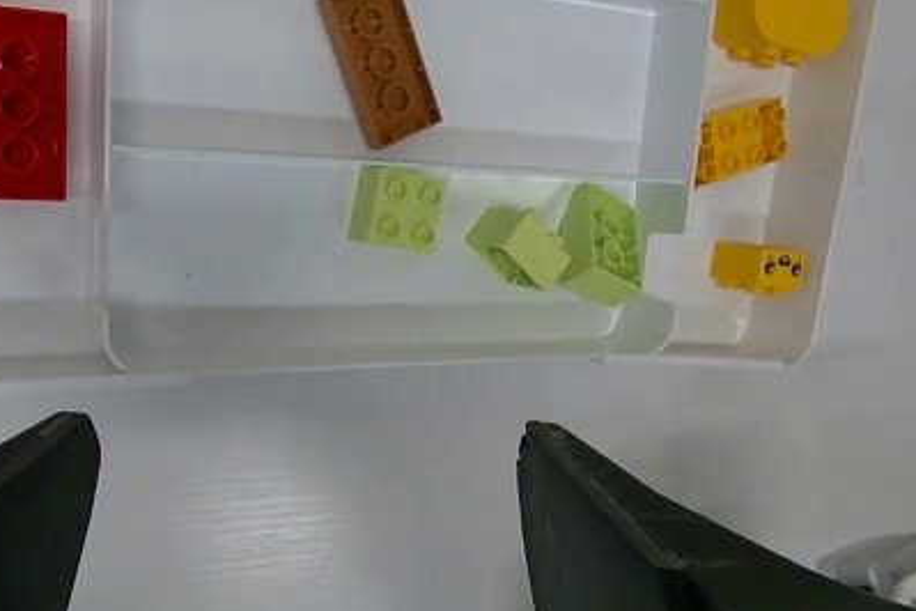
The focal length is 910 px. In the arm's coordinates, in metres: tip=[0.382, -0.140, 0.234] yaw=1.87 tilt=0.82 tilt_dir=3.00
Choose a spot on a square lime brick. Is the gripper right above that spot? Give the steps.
Square lime brick: at (396, 203)
Where the gripper would land: (80, 296)
Gap right in the image ≈ 0.127 m
Gap up in the image ≈ 0.035 m
Image right, in the arm's axes = (cos(yaw), sin(yaw)) = (cos(1.87), sin(1.87)) = (-0.295, 0.956)
Image up, in the arm's axes = (-sin(yaw), cos(yaw)) = (-0.956, -0.295)
Move = gap right × image right + gap up × image up = 0.127 × (-0.295, 0.956) + 0.035 × (-0.956, -0.295) = (-0.071, 0.111) m
New position = tip + move = (0.382, -0.140) + (-0.071, 0.111) = (0.311, -0.029) m
Length of the move = √((-0.071)² + 0.111²) = 0.132 m
Lined up (within 0.02 m)? 0.132 ≥ 0.02, so no
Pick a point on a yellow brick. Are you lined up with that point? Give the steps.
Yellow brick: at (758, 269)
Where the gripper would land: (80, 296)
Gap right in the image ≈ 0.323 m
Gap up in the image ≈ 0.004 m
Image right, in the arm's axes = (cos(yaw), sin(yaw)) = (cos(1.87), sin(1.87)) = (-0.295, 0.956)
Image up, in the arm's axes = (-sin(yaw), cos(yaw)) = (-0.956, -0.295)
Move = gap right × image right + gap up × image up = 0.323 × (-0.295, 0.956) + 0.004 × (-0.956, -0.295) = (-0.099, 0.308) m
New position = tip + move = (0.382, -0.140) + (-0.099, 0.308) = (0.283, 0.168) m
Length of the move = √((-0.099)² + 0.308²) = 0.324 m
Lined up (within 0.02 m)? 0.324 ≥ 0.02, so no
